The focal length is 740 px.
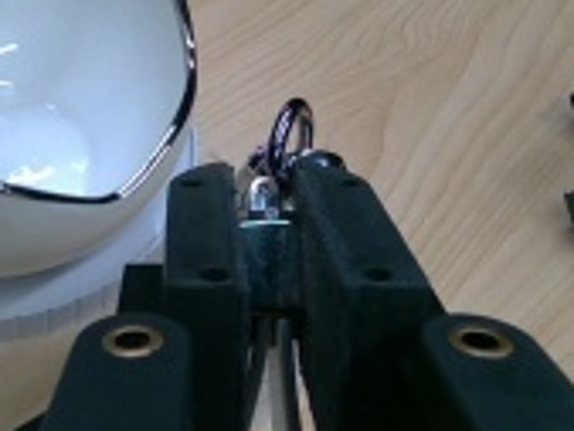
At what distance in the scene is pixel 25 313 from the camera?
0.859 feet

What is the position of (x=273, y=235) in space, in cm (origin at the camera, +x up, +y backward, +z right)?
(-0.3, -11.4, -0.2)

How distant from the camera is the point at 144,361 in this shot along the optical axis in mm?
69

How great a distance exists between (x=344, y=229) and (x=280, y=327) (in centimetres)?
2.1

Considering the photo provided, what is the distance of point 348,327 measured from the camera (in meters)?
0.080

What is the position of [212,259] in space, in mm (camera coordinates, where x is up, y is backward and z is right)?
(-5, -86, -9)

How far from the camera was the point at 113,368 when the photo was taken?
0.068 meters

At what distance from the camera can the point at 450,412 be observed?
0.068 metres

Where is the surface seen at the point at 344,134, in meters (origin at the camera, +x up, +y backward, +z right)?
(0.042, -0.382, 0.028)

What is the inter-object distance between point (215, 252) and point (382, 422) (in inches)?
1.04

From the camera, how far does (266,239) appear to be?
113mm

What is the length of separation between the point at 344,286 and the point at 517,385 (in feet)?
0.064

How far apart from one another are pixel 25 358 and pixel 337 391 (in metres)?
0.216

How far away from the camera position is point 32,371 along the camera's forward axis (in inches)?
10.52

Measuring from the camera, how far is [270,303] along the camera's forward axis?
0.104m

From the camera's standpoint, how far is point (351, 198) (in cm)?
10.3
